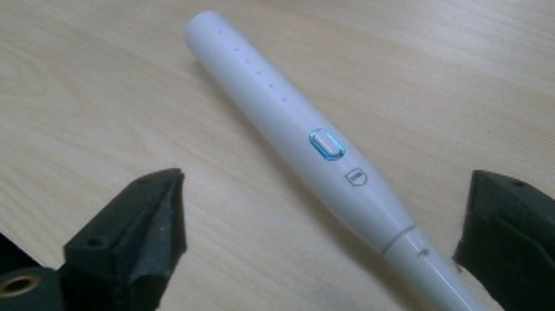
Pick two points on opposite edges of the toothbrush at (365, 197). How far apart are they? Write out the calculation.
Actual size ≈ 2.2 cm
Edges: (340, 222), (383, 181)
Size in the image = √((383 − 340)² + (222 − 181)²) = 59 px
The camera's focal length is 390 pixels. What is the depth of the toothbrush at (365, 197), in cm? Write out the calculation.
Distance from the camera = focal length × actual size / size in the image = 390 × 2.2 / 59 = 14.5 cm
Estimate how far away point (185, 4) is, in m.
0.250
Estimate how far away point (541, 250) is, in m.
0.073
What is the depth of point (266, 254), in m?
0.156
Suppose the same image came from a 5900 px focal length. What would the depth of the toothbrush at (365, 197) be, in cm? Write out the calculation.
Distance from the camera = focal length × actual size / size in the image = 5900 × 2.2 / 59 = 220.0 cm
